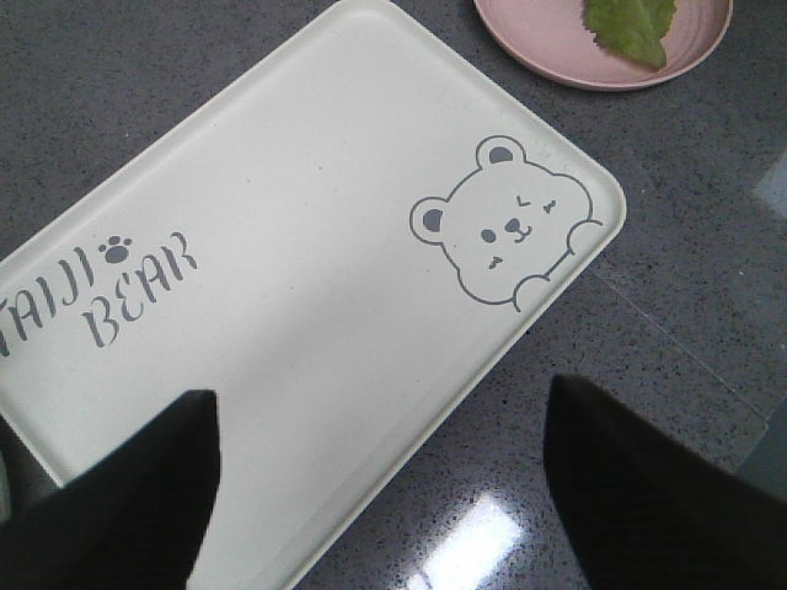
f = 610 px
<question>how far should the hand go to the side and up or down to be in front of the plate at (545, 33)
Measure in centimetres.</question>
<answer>13.2 centimetres right, then 6.7 centimetres up</answer>
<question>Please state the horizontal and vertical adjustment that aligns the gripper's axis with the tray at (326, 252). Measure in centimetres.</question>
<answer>3.0 centimetres left, then 6.7 centimetres down</answer>
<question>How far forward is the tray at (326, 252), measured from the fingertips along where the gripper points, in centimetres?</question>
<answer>~28.0 centimetres</answer>
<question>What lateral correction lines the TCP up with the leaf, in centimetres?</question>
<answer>19.5 centimetres right</answer>
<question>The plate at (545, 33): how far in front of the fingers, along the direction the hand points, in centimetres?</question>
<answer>~39.4 centimetres</answer>
